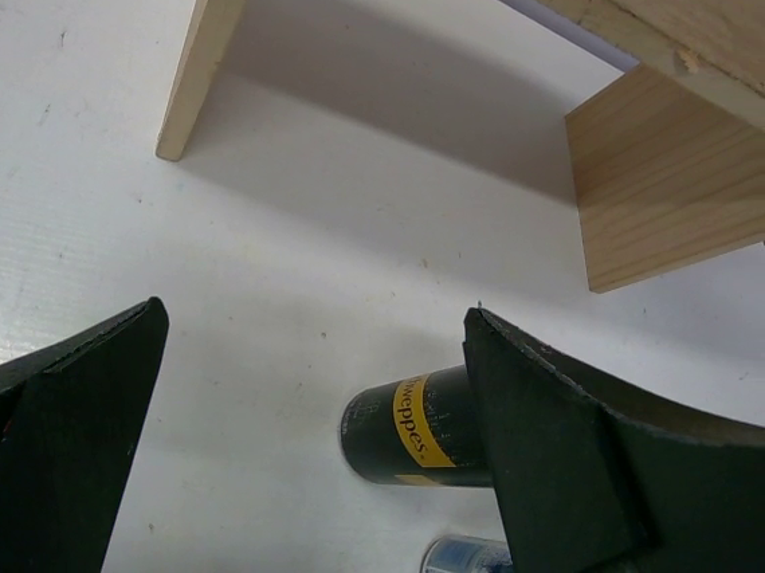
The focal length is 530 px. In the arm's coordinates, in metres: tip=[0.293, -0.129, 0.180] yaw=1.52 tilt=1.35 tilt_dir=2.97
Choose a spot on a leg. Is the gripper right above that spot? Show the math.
Leg: at (667, 167)
Going straight down, the gripper lands at: (177, 401)
Gap right in the image ≈ 0.349 m
Gap up in the image ≈ 0.204 m
Image right, in the arm's axes = (cos(yaw), sin(yaw)) = (cos(1.52), sin(1.52)) = (0.051, 0.999)
Image up, in the arm's axes = (-sin(yaw), cos(yaw)) = (-0.999, 0.051)
Move = gap right × image right + gap up × image up = 0.349 × (0.051, 0.999) + 0.204 × (-0.999, 0.051) = (-0.186, 0.359) m
Goal = tip + move = (0.293, -0.129) + (-0.186, 0.359) = (0.107, 0.230) m
Distance to move = √((-0.186)² + 0.359²) = 0.404 m
Lined up (within 0.02 m)? 0.404 ≥ 0.02, so no
